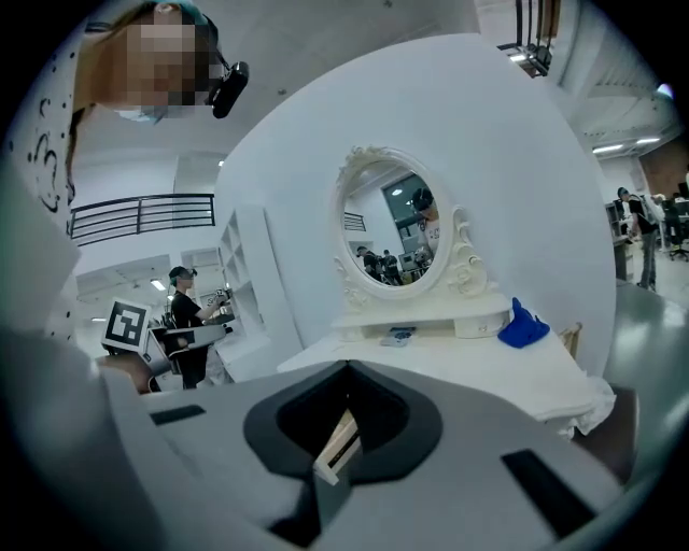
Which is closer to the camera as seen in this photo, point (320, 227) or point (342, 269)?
point (342, 269)

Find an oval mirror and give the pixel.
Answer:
(395, 232)

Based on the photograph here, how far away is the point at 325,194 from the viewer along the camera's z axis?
33.38 inches

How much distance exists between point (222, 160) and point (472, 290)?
5915 mm

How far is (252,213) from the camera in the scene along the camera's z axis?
4.067 ft

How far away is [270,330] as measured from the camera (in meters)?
1.169

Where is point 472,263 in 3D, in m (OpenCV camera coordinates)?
(0.432, -0.049, 0.479)

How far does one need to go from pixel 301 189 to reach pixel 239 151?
173.8 cm

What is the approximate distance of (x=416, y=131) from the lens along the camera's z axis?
50.1 cm

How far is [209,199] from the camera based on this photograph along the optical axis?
9.205 ft

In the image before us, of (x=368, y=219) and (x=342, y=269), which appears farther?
(x=342, y=269)

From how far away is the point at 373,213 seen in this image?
71.3cm

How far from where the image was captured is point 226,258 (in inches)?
63.91

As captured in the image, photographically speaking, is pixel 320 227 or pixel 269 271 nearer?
pixel 320 227

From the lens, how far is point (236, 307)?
1.648 meters

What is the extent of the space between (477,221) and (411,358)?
0.512 meters

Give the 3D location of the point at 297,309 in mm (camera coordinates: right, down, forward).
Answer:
(-385, 255, 1254)

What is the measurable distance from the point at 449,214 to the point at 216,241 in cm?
378.3
